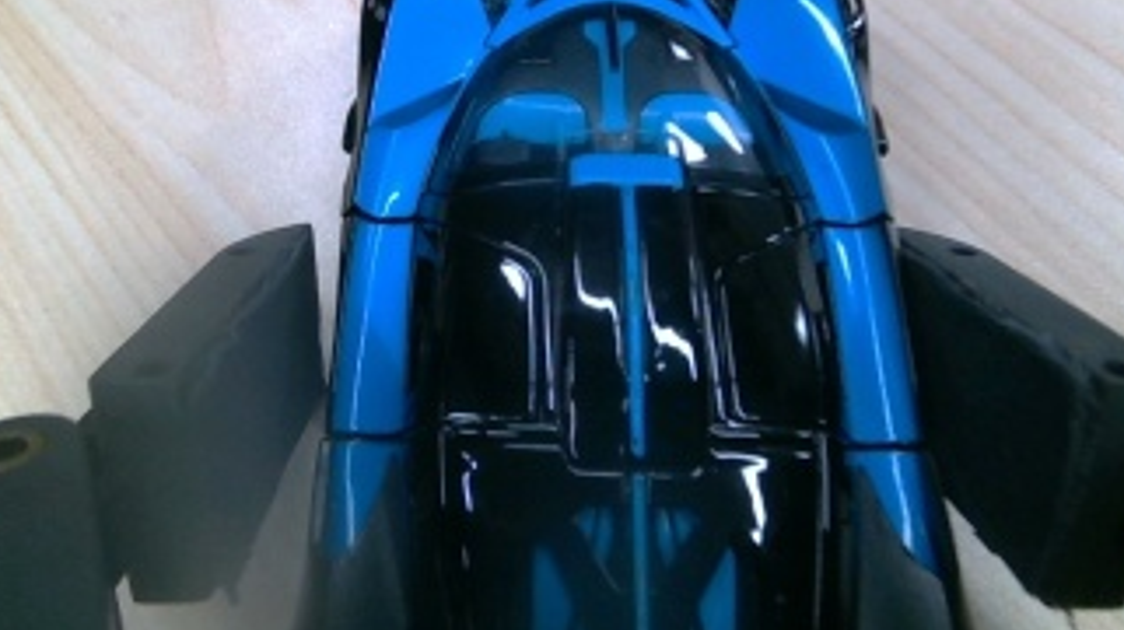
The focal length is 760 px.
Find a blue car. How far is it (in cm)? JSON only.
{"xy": [628, 460], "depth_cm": 6.7}
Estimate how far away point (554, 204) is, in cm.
7.4
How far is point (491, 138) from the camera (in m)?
0.078
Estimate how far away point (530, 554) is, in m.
0.066
